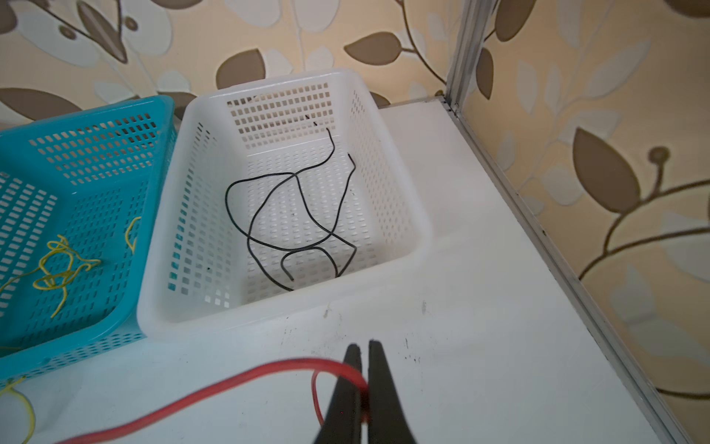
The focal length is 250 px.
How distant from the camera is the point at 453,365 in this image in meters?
0.262

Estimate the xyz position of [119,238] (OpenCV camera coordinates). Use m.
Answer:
(-0.363, 0.033, 0.369)

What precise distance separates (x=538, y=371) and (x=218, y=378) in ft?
1.100

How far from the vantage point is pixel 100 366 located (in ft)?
0.910

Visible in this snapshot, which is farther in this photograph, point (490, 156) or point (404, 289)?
point (490, 156)

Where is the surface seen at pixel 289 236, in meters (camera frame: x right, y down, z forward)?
(-0.105, 0.028, 0.352)

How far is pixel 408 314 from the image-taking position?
0.959 ft

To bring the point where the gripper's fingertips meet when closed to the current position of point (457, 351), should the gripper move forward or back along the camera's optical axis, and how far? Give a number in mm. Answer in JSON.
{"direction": "forward", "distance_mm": 175}

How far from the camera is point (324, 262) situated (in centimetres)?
32.7

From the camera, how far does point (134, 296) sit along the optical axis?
0.210 m

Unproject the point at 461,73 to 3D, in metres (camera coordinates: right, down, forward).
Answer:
(0.198, -0.271, 0.507)

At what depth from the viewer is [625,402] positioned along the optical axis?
237mm

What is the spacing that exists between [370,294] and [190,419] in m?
0.215

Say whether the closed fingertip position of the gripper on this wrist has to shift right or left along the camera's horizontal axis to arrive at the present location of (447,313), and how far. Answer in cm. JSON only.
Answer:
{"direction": "right", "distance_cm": 9.8}

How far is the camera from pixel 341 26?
432 millimetres

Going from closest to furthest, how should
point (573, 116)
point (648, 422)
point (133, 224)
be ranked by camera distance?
point (648, 422), point (573, 116), point (133, 224)

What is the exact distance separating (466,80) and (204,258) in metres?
0.556

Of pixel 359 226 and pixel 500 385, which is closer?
pixel 500 385

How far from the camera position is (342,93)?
0.417 meters

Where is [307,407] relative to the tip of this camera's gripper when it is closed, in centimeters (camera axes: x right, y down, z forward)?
(-5.6, 12.9, 15.4)

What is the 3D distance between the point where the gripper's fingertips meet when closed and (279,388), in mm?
220

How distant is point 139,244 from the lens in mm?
238

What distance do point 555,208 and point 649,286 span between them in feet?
0.443

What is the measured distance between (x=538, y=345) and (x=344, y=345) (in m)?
0.209

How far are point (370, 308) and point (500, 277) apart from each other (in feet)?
0.543

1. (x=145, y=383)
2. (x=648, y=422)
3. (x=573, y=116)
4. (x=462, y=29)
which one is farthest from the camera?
(x=462, y=29)

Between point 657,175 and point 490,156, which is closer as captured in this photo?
point 657,175
